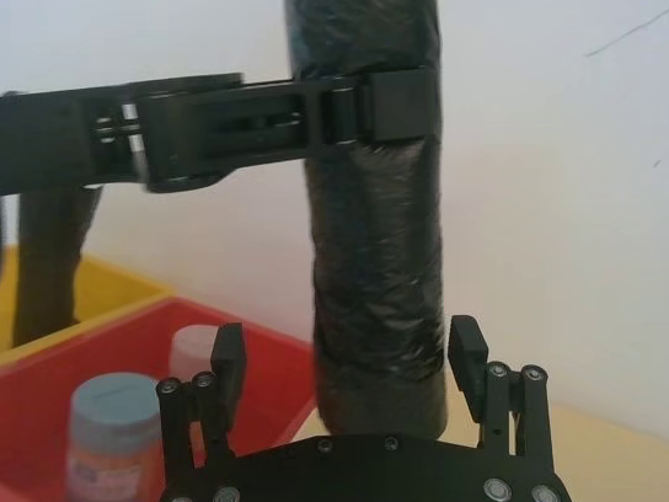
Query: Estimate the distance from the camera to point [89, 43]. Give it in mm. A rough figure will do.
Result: About 480 millimetres
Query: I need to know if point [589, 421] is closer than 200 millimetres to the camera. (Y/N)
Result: N
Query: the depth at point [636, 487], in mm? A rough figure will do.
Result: About 367 millimetres
